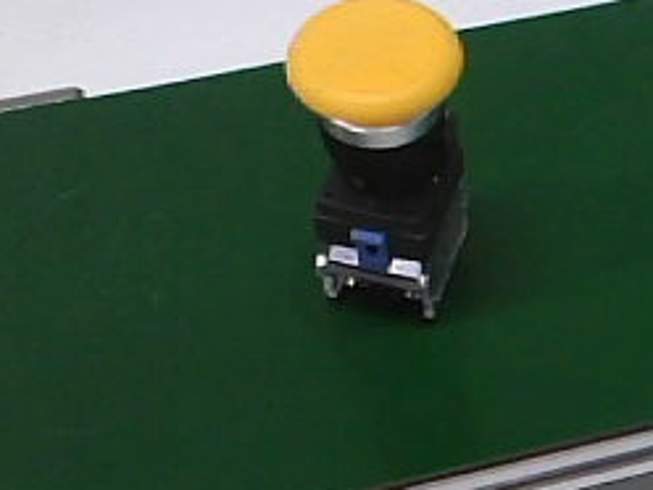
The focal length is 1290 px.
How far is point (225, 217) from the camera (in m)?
0.35
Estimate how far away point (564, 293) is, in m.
0.34
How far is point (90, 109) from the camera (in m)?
0.38
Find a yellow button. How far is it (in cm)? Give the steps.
Location: (372, 61)
Endpoints: (288, 60), (462, 60)
Size in the image = 462 - 288 = 174 px
Physical size ≈ 3.7 cm
Depth = focal length × physical size / size in the image = 1290 × 3.7 / 174 = 27.4 cm
